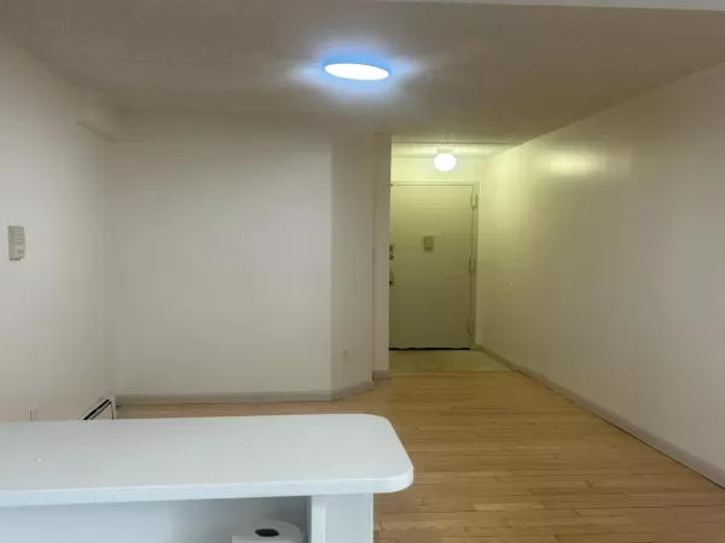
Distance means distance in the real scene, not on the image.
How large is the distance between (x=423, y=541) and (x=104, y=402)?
269cm

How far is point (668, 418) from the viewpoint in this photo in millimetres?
3763

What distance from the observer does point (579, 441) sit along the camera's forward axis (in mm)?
4068

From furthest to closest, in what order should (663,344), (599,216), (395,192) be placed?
(395,192), (599,216), (663,344)

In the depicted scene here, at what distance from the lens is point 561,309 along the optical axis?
526cm

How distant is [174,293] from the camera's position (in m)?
4.83

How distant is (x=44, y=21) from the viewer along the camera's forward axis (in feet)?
8.76

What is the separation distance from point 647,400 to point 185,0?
3.44 m

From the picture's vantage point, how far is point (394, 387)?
18.0 ft

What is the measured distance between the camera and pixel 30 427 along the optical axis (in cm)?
167

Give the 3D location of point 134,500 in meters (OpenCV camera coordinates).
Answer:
(-0.47, 0.47, 1.31)

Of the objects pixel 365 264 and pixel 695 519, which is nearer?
pixel 695 519

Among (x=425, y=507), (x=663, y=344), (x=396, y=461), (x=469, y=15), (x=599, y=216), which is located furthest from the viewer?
(x=599, y=216)

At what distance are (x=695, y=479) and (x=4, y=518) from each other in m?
3.29

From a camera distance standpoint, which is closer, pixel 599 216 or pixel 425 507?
pixel 425 507

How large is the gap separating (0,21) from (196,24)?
811 mm

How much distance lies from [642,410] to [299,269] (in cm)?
259

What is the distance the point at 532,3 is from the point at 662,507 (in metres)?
2.51

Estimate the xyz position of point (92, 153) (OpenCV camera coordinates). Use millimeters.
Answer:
(-1830, -798, 4303)

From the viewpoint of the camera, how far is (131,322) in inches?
189

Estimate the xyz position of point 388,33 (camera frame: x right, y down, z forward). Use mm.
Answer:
(112, -1026, 2743)

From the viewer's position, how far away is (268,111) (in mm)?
4724

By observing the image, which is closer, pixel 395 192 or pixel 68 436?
pixel 68 436
